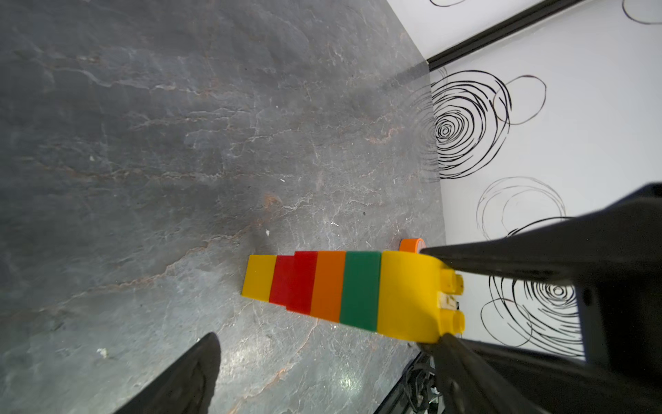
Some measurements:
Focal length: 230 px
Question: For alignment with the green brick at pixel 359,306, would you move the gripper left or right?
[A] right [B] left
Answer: A

